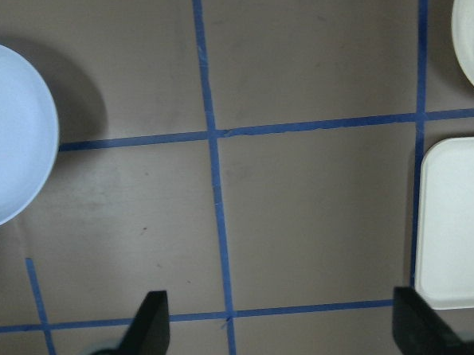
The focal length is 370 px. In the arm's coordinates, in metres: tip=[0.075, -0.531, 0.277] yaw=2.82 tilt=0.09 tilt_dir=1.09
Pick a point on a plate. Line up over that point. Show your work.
Plate: at (460, 228)
Going straight down, the gripper lands at: (265, 169)
Gap right in the image ~ 0.241 m
Gap up in the image ~ -0.077 m
Image right, in the arm's axes = (cos(yaw), sin(yaw)) = (cos(2.82), sin(2.82)) = (-0.949, 0.316)
Image up, in the arm's axes = (-sin(yaw), cos(yaw)) = (-0.316, -0.949)
Move = gap right * image right + gap up * image up = 0.241 * (-0.949, 0.316) + (-0.077) * (-0.316, -0.949) = (-0.204, 0.149) m
Target = tip + move = (0.075, -0.531) + (-0.204, 0.149) = (-0.129, -0.382) m
Length of the move = sqrt((-0.204)**2 + 0.149**2) = 0.253 m
Lined up already (within 0.02 m)? 0.253 >= 0.02, so no
